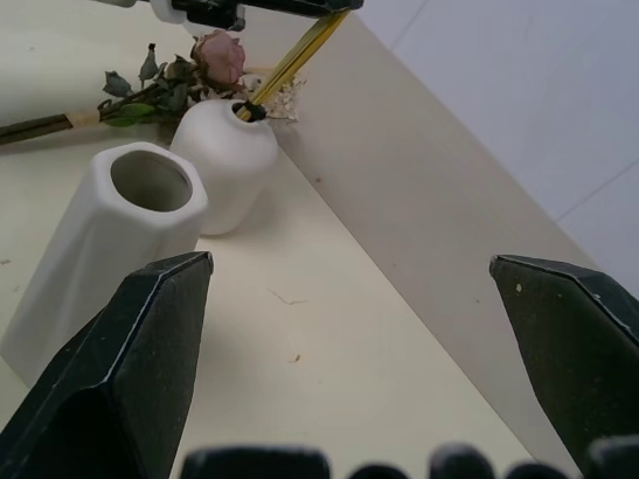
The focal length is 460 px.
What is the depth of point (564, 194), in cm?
64.1
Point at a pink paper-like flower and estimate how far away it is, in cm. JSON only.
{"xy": [220, 51], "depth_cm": 38.9}
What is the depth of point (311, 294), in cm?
39.1
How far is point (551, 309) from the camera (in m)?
0.081
